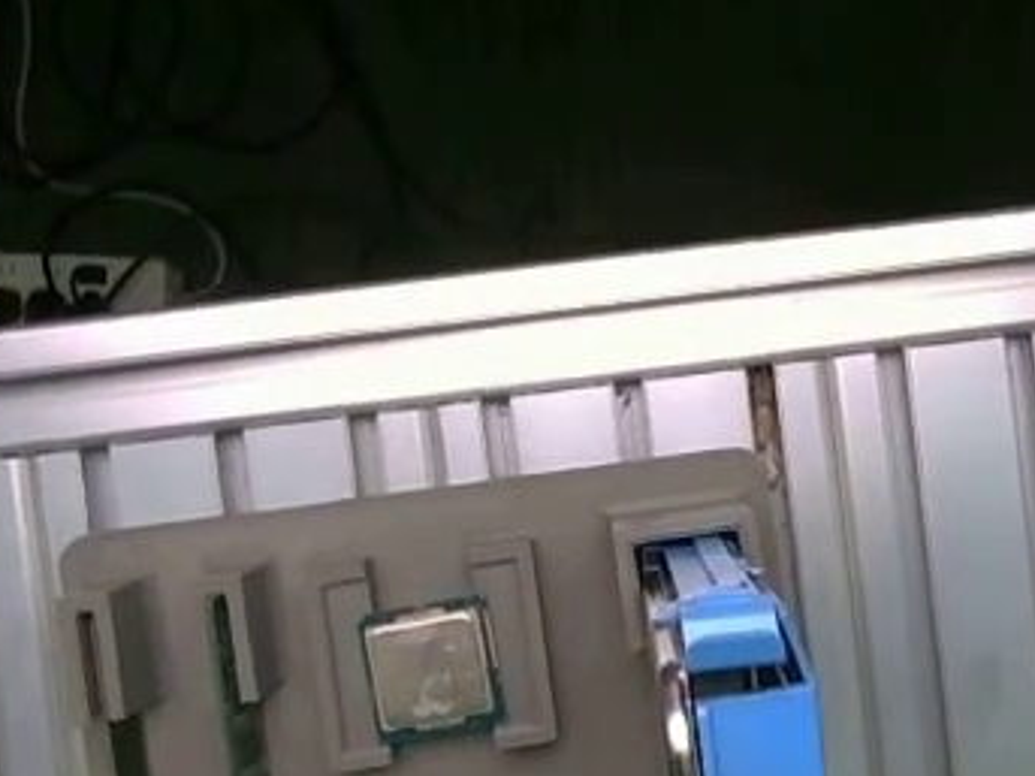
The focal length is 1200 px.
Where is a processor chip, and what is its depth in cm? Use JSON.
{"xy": [433, 671], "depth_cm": 33.5}
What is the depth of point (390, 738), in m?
0.34
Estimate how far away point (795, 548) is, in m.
0.36
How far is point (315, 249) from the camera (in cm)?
116.9
